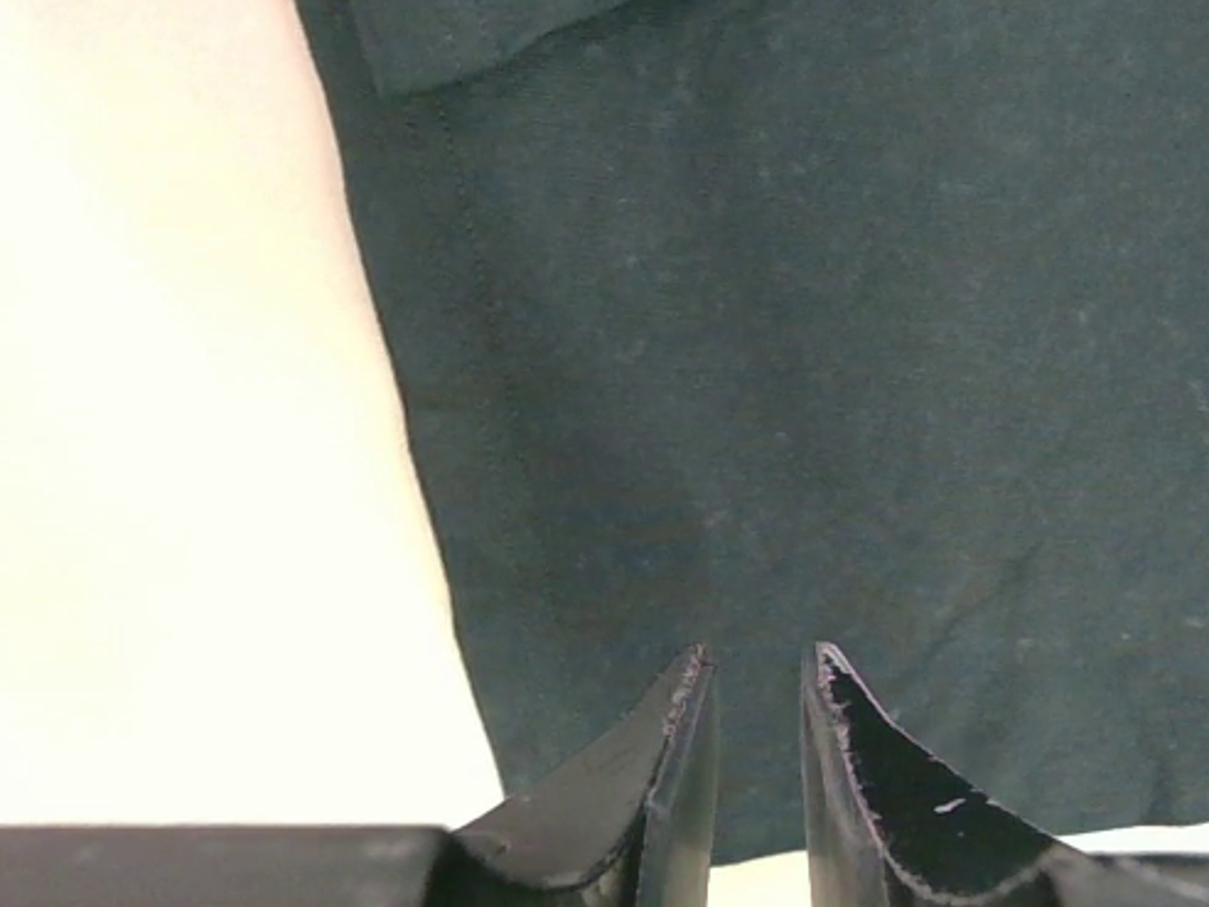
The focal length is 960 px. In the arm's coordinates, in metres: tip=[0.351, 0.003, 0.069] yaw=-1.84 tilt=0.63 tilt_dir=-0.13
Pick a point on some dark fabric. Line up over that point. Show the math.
Dark fabric: pixel (1018, 328)
Where the gripper would land: (785, 575)
Gap right in the picture ≈ 0.044 m
Gap up in the picture ≈ 0.050 m
Picture right, in the arm's axes = (cos(yaw), sin(yaw)) = (cos(-1.84), sin(-1.84)) = (-0.266, -0.964)
Picture up, in the arm's axes = (-sin(yaw), cos(yaw)) = (0.964, -0.266)
Move = gap right * picture right + gap up * picture up = 0.044 * (-0.266, -0.964) + 0.050 * (0.964, -0.266) = (0.036, -0.056) m
Target = tip + move = (0.351, 0.003) + (0.036, -0.056) = (0.387, -0.053) m
Distance to move = sqrt(0.036^2 + (-0.056)^2) = 0.067 m
Lined up before moving (within 0.02 m)? 0.067 >= 0.02, so no
